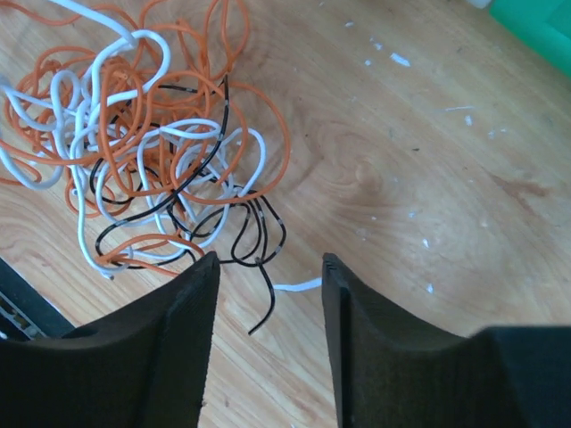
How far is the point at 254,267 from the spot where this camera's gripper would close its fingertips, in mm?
39

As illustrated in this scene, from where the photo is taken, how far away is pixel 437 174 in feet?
0.539

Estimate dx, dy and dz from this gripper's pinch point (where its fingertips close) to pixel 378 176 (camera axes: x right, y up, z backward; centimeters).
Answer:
(4.6, 3.5, -2.0)

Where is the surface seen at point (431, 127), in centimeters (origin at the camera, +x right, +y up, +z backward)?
(6.2, 3.7, -16.2)

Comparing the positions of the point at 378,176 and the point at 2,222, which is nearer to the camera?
the point at 378,176

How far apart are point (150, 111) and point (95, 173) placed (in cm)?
4.0

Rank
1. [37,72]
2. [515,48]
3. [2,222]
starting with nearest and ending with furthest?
1. [515,48]
2. [37,72]
3. [2,222]

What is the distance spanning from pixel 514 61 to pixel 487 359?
0.515 ft

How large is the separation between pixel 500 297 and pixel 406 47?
4.53 inches

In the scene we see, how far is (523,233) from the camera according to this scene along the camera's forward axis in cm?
16.1

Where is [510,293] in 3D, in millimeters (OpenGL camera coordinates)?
(98, -35, -166)

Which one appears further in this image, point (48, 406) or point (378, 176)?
point (378, 176)

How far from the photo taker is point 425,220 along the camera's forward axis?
6.62 inches

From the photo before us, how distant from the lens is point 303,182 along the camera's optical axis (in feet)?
0.577

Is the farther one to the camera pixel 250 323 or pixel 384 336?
pixel 250 323

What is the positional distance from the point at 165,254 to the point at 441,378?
0.167 meters

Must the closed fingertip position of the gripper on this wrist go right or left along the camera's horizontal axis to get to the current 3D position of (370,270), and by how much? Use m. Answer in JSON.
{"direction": "right", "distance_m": 0.044}

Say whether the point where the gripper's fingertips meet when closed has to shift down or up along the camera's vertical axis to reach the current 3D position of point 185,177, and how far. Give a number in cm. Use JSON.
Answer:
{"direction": "up", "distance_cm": 3.4}

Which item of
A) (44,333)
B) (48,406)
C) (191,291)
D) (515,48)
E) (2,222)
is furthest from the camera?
(44,333)

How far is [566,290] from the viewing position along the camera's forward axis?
0.528ft

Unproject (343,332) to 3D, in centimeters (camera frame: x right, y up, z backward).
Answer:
(1.5, -2.9, -9.6)

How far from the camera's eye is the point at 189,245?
0.611 ft

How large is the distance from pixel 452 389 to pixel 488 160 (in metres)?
0.141

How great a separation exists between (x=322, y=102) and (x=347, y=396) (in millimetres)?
121

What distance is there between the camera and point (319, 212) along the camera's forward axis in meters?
0.177

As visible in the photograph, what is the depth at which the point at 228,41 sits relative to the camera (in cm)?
17.3

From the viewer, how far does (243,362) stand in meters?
0.195
